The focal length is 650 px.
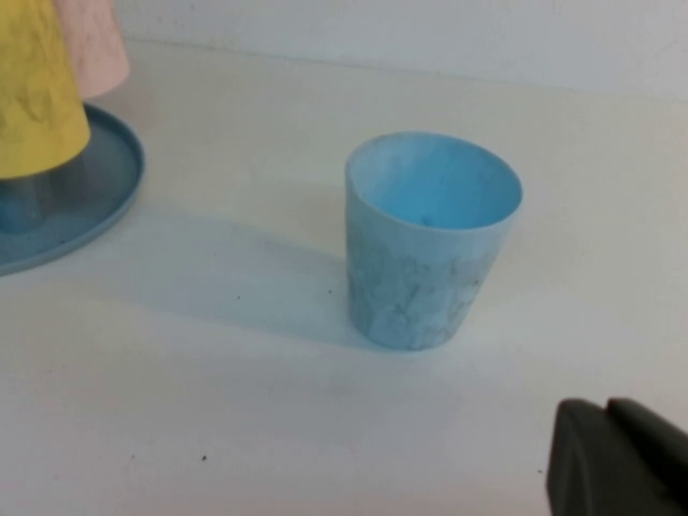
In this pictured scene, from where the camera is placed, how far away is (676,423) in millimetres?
316

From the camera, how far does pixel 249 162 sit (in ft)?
1.467

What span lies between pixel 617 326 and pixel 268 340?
0.193 meters

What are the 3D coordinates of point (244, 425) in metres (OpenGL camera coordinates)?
(-0.043, -0.067, -0.287)

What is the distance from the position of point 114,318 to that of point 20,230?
0.086 meters

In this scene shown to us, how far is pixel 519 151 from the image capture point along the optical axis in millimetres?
499

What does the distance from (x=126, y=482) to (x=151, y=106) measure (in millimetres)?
312

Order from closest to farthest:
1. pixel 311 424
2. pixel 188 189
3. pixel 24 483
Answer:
pixel 24 483 → pixel 311 424 → pixel 188 189

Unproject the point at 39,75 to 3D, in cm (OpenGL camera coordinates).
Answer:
(-13.5, 8.7, -29.3)

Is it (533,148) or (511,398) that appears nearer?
(511,398)

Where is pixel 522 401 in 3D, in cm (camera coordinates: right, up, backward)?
(8.7, -6.2, -31.6)

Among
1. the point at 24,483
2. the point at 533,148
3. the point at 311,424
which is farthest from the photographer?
the point at 533,148

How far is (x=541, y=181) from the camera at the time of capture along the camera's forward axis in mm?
471

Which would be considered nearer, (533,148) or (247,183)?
(247,183)

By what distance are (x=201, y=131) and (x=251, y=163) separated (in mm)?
53

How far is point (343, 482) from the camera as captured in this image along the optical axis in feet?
0.892

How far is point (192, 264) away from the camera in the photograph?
1.187ft

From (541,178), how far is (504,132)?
66 millimetres

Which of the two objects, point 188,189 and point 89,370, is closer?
point 89,370

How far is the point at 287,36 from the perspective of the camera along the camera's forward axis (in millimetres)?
569

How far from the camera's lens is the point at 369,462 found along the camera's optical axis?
280 millimetres

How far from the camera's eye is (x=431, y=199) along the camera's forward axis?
338 millimetres

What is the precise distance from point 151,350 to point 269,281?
7.6 centimetres
